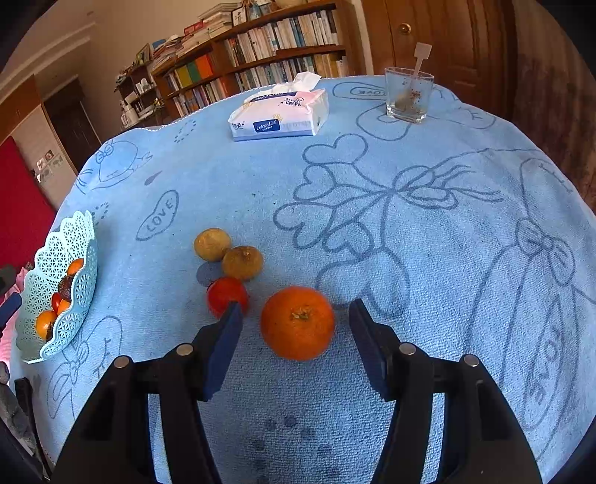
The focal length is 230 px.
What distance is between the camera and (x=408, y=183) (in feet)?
0.611

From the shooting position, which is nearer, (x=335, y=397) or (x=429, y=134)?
(x=335, y=397)

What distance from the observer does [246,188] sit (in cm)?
23.0

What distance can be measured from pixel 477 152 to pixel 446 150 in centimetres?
4.6

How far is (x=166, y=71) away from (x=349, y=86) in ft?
6.138

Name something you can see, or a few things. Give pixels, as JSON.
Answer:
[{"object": "small red tomato", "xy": [225, 296]}]

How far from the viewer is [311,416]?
0.096 m

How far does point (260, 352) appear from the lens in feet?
0.411

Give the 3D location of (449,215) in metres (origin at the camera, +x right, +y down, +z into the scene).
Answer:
(0.123, -0.024, 0.153)

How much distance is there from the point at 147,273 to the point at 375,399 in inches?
8.35

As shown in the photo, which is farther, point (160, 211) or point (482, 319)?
point (160, 211)

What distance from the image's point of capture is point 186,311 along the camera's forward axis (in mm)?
153

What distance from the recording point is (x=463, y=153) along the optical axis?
0.198 m

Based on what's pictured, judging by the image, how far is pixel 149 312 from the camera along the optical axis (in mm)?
158

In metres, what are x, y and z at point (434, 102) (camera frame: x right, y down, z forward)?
(0.245, -0.253, 0.293)

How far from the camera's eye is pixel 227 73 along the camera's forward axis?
1.145 meters

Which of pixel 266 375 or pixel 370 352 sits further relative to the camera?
pixel 266 375

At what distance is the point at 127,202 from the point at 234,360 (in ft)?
1.034
